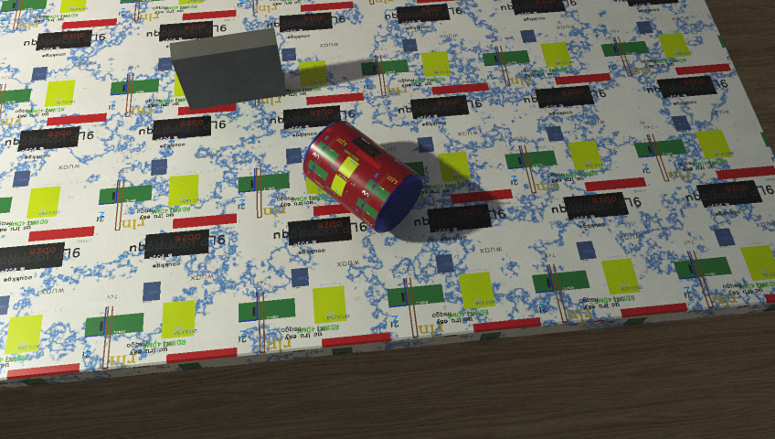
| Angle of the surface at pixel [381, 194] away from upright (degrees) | 62° |
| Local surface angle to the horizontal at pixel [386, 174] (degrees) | 2° |
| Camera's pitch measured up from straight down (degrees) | 29° |
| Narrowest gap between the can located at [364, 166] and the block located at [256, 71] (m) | 0.107 meters |
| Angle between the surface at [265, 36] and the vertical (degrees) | 90° |
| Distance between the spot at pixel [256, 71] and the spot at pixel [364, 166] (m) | 0.192 meters |
